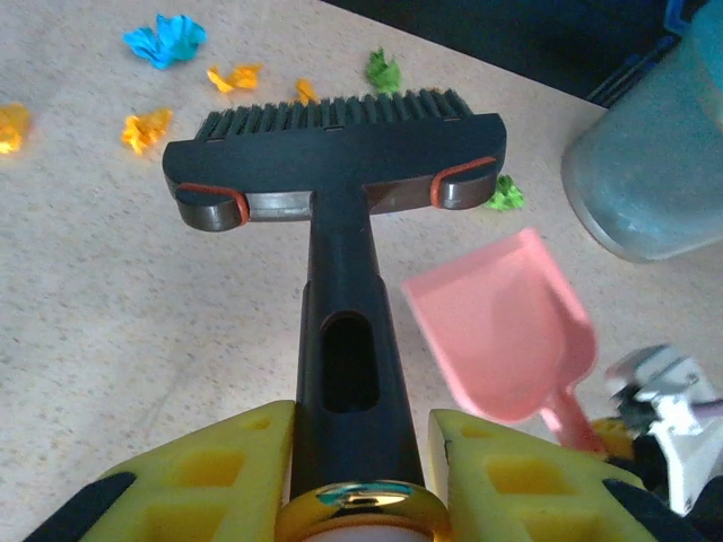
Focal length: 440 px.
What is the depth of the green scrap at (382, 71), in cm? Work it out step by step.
Real span ≈ 3.9 cm
Edges: (368, 79), (396, 65)
Apparent span = √((396 - 368)² + (79 - 65)²) = 31 px
Distance = focal length × real span / apparent span = 440 × 3.9 / 31 = 55.4 cm
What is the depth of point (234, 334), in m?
0.372
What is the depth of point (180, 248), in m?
0.382
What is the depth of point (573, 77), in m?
0.677
